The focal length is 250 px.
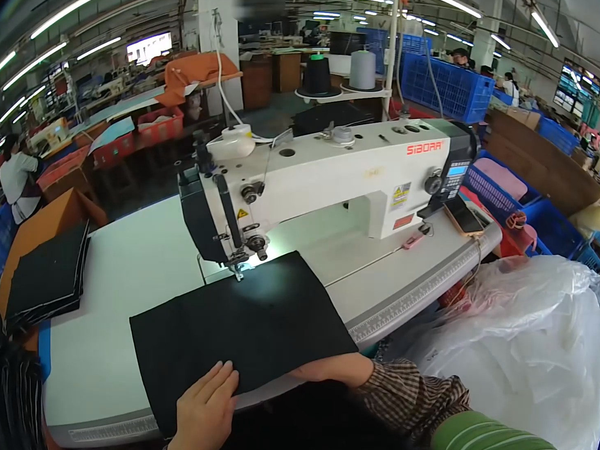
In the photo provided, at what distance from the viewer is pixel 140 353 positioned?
319 mm

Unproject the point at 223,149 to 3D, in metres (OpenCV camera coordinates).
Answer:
(-0.090, -0.087, 0.275)

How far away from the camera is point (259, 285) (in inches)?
16.00

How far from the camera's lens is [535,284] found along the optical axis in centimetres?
42.9

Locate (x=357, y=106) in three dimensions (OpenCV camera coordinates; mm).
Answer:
(312, -676, 1289)

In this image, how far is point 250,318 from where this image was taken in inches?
13.50

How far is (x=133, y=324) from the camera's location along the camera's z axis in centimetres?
36.1

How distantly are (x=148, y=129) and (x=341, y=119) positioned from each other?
4.456ft

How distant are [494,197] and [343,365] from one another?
1714mm

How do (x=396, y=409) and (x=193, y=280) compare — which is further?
(x=193, y=280)

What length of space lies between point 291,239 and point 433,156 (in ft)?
1.065

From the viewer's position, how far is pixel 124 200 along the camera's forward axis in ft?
5.227

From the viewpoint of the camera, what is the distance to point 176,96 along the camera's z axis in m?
1.708

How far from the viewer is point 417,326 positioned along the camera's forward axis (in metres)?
0.613

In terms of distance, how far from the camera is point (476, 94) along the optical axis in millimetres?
1263

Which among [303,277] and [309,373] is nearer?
[309,373]

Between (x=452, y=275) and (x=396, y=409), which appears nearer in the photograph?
(x=396, y=409)

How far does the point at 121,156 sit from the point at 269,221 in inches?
76.47

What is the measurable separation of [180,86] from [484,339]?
2432 mm

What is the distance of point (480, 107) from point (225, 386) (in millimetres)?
2132

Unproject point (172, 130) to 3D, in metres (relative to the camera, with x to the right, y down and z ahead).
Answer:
(-0.976, -0.717, 1.634)
